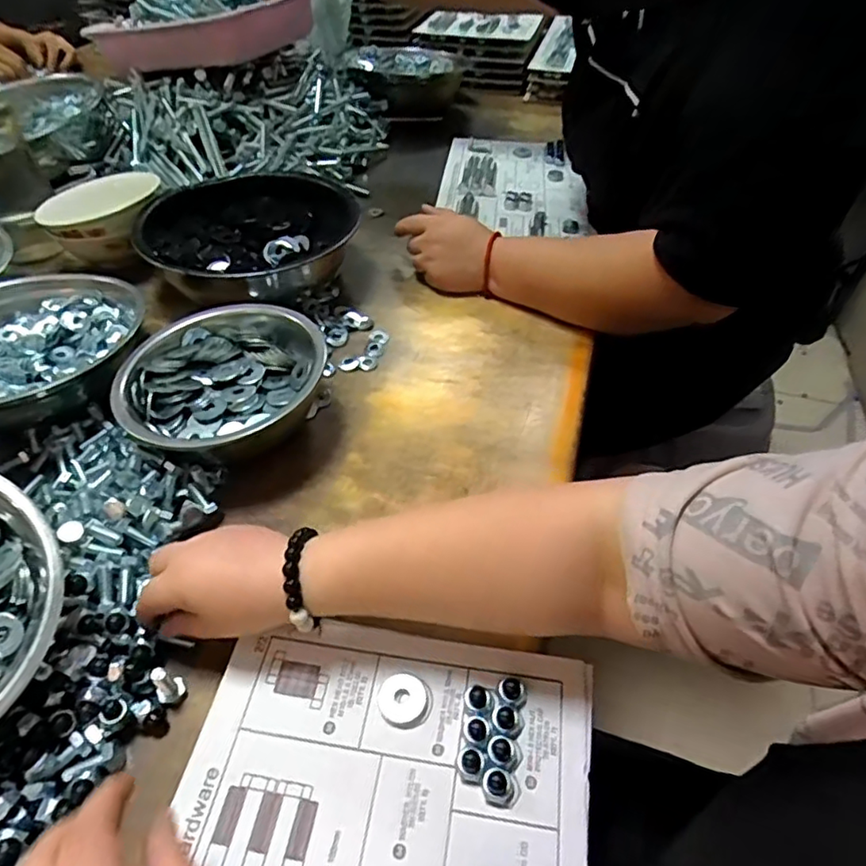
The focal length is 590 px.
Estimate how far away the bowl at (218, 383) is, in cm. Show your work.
Edges: (111, 384), (320, 383)
True size ≈ 18.4 cm
Apparent size = √((320 − 111)² + (384 − 383)²) = 209 px
Distance = focal length × true size / apparent size = 590 × 18.4 / 209 = 51.9 cm
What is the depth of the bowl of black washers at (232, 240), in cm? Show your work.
Edges: (132, 237), (359, 224)
True size ≈ 26.2 cm
Apparent size = √((359 − 132)² + (237 − 224)²) = 227 px
Distance = focal length × true size / apparent size = 590 × 26.2 / 227 = 68.1 cm
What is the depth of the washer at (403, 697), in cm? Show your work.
Edges: (403, 672), (403, 729)
True size ≈ 3.5 cm
Apparent size = 729 − 672 = 57 px
Distance = focal length × true size / apparent size = 590 × 3.5 / 57 = 36.2 cm
